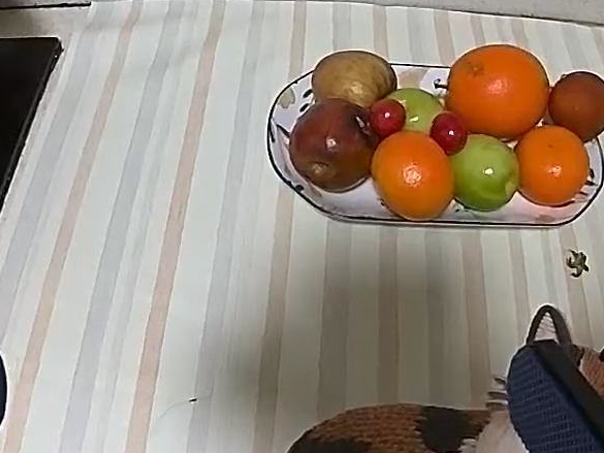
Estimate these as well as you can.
Taking depth into account, what's the distance between the striped cloth near (177, 316) and the brownish fruit near (331, 143)?
1: 6.3 inches 2: 11.8 inches
Answer: 1
Could you tell me the width of the brownish fruit near (331, 143)?
1: 2.3 inches 2: 1.2 inches
Answer: 1
